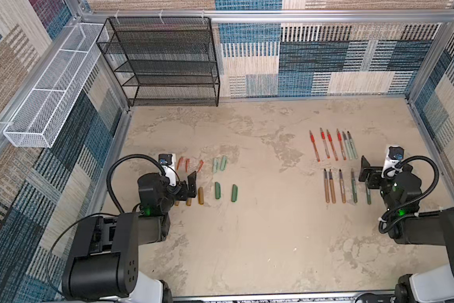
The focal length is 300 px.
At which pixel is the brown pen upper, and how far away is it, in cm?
(342, 189), 96.1 cm
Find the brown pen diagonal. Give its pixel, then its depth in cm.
(326, 178), 99.0 cm
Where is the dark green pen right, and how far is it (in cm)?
(353, 183), 97.6 cm
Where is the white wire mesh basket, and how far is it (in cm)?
(39, 119), 72.0 cm
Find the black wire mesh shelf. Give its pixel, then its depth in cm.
(157, 61), 111.1 cm
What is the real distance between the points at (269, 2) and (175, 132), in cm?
57.8
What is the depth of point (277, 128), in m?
1.135
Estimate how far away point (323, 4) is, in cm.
95.5
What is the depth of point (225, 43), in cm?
106.9
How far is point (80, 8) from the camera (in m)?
0.915
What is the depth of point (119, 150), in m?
1.095
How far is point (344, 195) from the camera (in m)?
0.955
